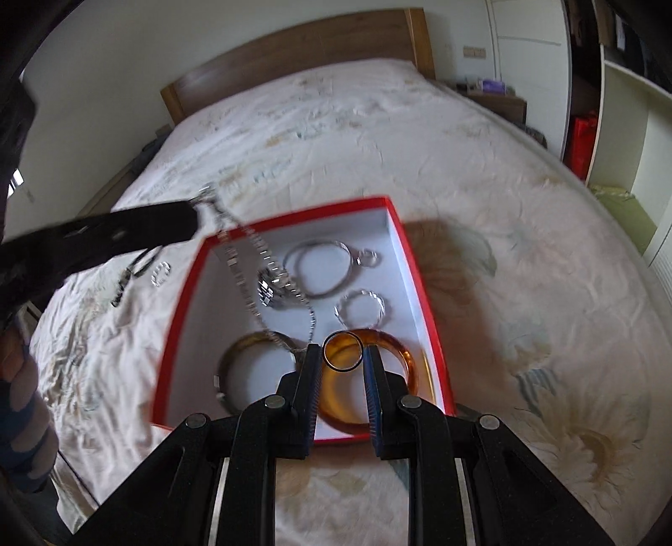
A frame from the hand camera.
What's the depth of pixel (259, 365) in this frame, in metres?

0.192

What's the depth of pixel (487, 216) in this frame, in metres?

0.228

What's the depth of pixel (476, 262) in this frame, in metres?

0.201

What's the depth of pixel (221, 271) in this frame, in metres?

0.268

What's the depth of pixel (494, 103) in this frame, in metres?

1.011

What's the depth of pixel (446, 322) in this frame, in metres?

0.178

